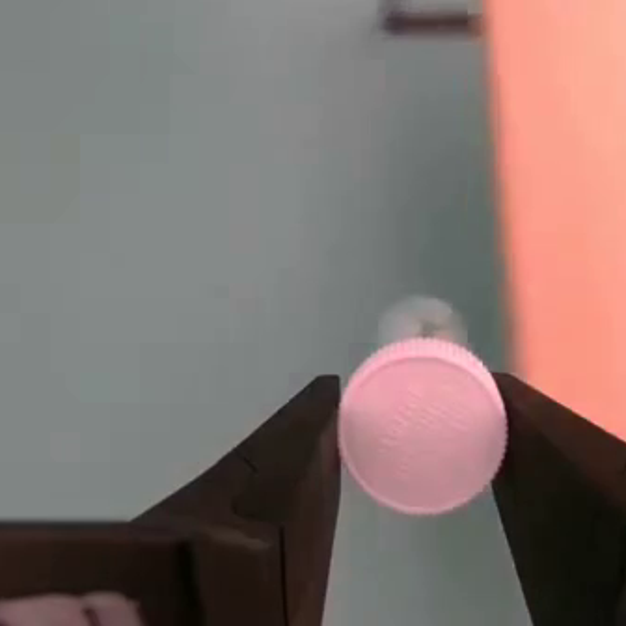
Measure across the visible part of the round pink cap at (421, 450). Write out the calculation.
Real span ≈ 2.6 cm
Edges: (421, 338), (421, 513)
Span in the image = 513 - 338 = 175 px
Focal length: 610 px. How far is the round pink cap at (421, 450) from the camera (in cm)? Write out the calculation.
Depth = focal length · real span / span in the image = 610 · 2.6 / 175 = 9.1 cm
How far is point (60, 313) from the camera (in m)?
0.298
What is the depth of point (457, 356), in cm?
8.5
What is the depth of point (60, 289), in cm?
29.8
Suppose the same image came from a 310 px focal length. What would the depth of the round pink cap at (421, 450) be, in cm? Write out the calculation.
Depth = focal length · real span / span in the image = 310 · 2.6 / 175 = 4.6 cm
